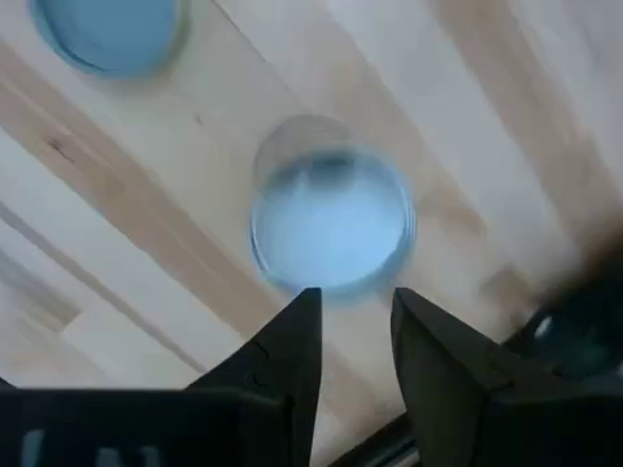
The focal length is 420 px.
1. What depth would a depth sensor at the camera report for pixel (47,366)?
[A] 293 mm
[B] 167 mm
[A]
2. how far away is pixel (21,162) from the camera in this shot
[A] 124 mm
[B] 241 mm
[B]
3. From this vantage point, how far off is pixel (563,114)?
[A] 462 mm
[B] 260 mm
[B]
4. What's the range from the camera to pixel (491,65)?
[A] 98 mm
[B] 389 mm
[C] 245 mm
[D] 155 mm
[C]
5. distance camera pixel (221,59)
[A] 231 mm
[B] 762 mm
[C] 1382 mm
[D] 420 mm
[A]
